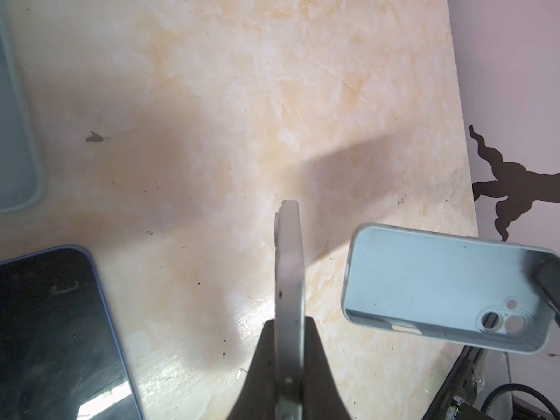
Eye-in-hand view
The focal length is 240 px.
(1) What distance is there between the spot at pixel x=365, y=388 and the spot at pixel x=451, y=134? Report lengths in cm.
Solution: 40.4
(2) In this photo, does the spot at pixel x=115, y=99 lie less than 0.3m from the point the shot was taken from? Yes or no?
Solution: yes
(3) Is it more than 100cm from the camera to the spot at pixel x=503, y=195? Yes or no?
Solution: no
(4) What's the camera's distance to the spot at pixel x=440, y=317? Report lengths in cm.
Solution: 17.7
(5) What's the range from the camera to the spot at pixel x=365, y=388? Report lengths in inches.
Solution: 10.6
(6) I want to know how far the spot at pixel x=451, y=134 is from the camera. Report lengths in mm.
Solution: 409
